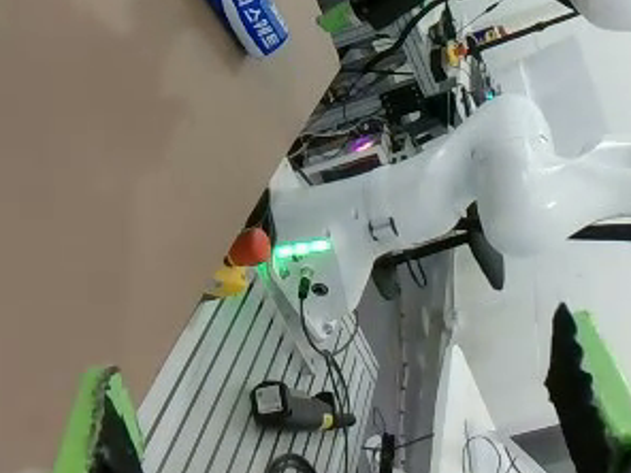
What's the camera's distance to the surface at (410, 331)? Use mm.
3986 millimeters
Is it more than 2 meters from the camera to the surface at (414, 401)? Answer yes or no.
yes
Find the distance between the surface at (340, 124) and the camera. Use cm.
307.1 centimeters
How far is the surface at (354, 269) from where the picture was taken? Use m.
1.050 meters
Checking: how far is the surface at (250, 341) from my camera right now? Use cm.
93.9 centimeters
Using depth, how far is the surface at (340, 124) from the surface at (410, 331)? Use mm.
1373 millimeters
